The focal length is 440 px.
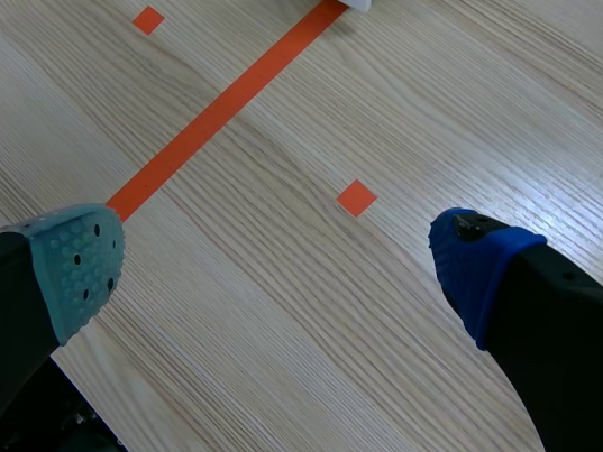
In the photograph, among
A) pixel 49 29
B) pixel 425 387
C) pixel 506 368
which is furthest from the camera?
pixel 49 29

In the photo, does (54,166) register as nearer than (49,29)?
Yes

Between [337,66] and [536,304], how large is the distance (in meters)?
0.274

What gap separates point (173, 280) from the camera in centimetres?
29.4

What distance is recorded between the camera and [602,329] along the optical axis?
0.067 meters

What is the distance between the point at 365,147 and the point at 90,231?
22.7cm

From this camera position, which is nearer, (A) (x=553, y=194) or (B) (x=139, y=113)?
(A) (x=553, y=194)

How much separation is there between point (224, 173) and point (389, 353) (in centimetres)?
16.3

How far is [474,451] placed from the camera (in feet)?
0.836

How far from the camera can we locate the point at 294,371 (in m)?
0.275

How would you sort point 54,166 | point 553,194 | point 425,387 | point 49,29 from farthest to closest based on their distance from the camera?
1. point 49,29
2. point 54,166
3. point 553,194
4. point 425,387

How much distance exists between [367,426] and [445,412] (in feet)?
0.155

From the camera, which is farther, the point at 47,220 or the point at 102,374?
the point at 102,374

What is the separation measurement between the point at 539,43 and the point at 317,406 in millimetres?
299

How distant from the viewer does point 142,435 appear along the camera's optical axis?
27.3 cm

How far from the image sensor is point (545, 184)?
28.8 centimetres

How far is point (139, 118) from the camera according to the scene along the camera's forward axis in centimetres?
32.4

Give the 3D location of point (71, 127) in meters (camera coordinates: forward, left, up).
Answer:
(0.326, 0.170, 0.073)

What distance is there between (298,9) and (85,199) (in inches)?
8.35

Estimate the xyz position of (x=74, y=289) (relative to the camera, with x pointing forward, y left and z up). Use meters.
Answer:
(0.102, 0.052, -0.015)

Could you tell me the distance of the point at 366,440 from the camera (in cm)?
26.2

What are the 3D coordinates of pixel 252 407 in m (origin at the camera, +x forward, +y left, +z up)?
(0.272, 0.030, -0.111)

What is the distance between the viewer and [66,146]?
323 millimetres
